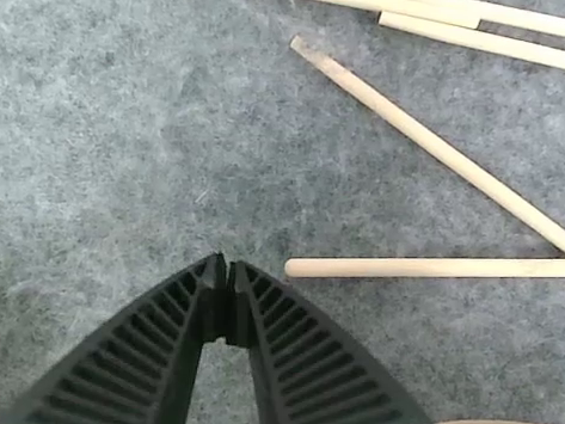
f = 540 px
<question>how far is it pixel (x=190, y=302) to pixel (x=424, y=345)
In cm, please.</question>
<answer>Pixel (x=190, y=302) and pixel (x=424, y=345) sit about 8.8 cm from each other.</answer>
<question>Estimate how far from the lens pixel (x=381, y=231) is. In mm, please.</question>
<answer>Along the camera's viewing axis, pixel (x=381, y=231) is 175 mm out.</answer>
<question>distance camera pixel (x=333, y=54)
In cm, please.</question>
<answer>The z-distance from the camera to pixel (x=333, y=54) is 18.0 cm.</answer>
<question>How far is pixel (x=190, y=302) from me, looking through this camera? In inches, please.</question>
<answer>Pixel (x=190, y=302) has a depth from the camera of 4.5 in.</answer>
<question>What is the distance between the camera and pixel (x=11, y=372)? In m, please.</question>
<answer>Along the camera's viewing axis, pixel (x=11, y=372) is 0.159 m out.</answer>
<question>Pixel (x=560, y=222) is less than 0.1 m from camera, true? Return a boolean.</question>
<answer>false</answer>
